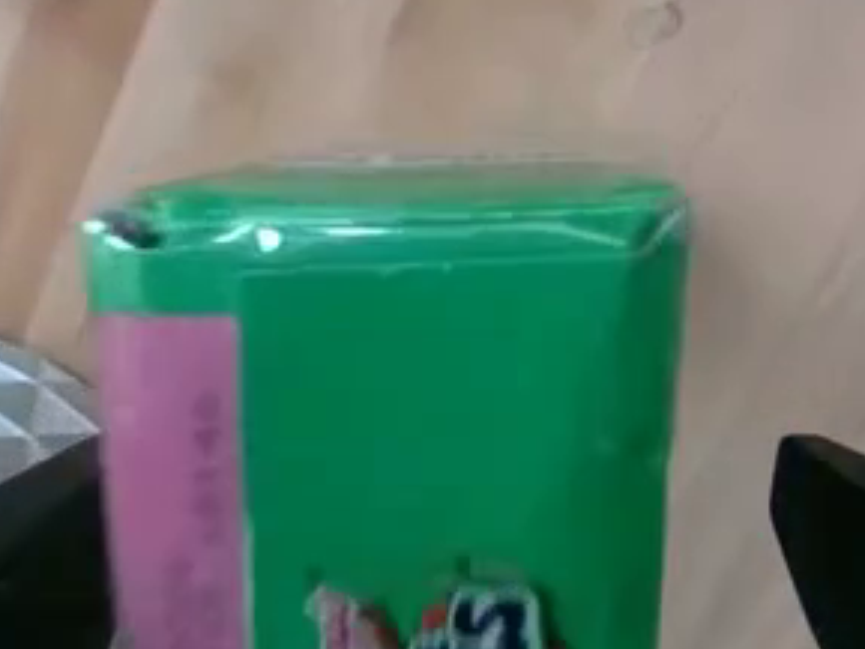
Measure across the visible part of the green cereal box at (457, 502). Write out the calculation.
True size ≈ 4.1 cm
Endpoints: (109, 502), (665, 502)
Size in the image = 665 - 109 = 556 px
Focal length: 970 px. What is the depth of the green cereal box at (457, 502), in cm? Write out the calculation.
Distance = focal length × true size / size in the image = 970 × 4.1 / 556 = 7.2 cm
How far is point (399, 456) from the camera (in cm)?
6.7
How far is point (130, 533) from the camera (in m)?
0.07
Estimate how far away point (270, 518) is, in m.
0.07
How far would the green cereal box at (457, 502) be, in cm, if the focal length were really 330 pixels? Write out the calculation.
Distance = focal length × true size / size in the image = 330 × 4.1 / 556 = 2.4 cm
